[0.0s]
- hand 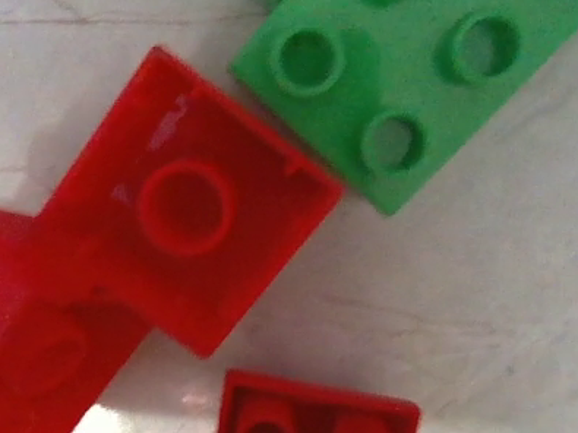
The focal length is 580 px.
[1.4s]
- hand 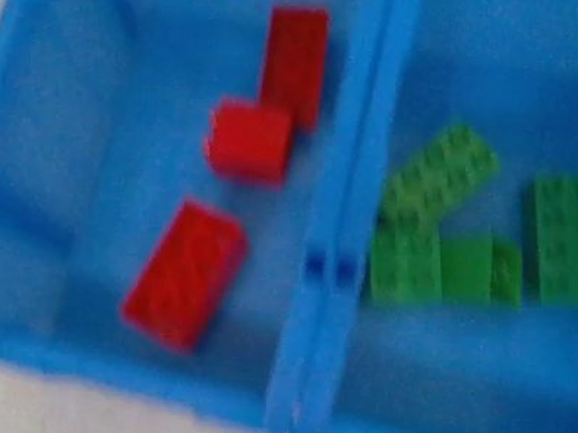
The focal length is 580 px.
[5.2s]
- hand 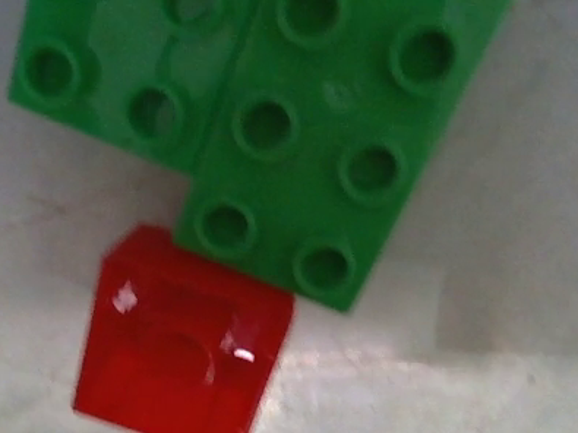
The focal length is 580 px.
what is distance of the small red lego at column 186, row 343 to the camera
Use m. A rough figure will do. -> Its depth is about 0.09 meters.
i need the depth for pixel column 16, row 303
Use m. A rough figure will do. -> About 0.12 meters.
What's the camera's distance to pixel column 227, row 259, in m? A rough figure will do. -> I'd estimate 0.09 meters.
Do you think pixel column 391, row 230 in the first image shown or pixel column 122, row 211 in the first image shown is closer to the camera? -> Closer: pixel column 122, row 211 in the first image shown
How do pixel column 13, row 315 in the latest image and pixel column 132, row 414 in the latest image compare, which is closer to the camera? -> Pixel column 132, row 414 in the latest image.
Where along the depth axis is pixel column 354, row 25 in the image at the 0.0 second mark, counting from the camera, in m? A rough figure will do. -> It's 0.08 meters away.
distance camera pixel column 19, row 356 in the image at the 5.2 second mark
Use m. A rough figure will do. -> The depth is 0.12 meters.
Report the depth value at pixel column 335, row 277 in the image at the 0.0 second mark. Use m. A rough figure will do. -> It's roughly 0.10 meters from the lens.
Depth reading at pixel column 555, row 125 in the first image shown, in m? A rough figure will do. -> 0.10 meters from the camera.
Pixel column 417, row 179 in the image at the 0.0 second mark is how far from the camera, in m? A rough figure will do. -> Depth: 0.08 meters.
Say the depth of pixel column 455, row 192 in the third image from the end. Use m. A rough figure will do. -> 0.10 meters or so.
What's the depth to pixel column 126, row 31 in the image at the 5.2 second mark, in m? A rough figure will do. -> 0.08 meters, roughly.
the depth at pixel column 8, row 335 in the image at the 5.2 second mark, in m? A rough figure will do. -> It's about 0.12 meters away.
